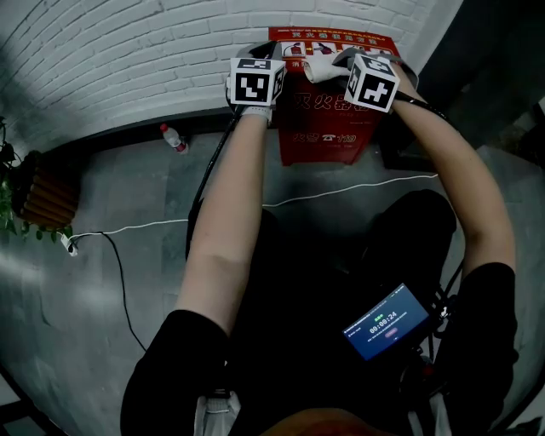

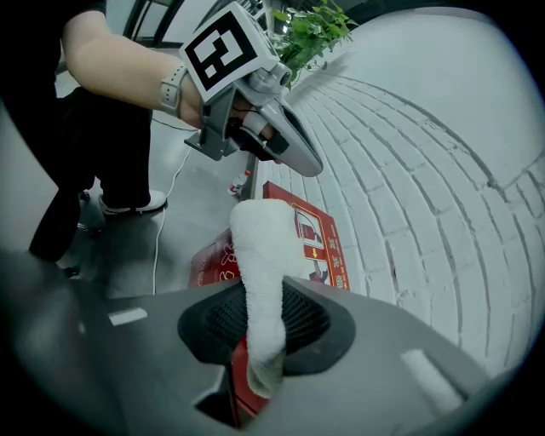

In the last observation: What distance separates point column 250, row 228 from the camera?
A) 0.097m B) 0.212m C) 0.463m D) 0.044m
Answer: A)
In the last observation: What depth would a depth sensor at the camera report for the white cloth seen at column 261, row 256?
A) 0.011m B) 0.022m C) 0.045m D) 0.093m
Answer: D)
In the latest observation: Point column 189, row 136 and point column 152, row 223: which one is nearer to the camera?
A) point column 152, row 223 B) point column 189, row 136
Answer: A)
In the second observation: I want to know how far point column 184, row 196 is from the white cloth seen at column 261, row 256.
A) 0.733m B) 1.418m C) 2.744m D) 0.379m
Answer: A)
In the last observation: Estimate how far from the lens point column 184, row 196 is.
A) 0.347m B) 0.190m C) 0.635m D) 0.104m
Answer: C)
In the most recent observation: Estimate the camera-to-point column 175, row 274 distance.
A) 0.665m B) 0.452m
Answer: B)
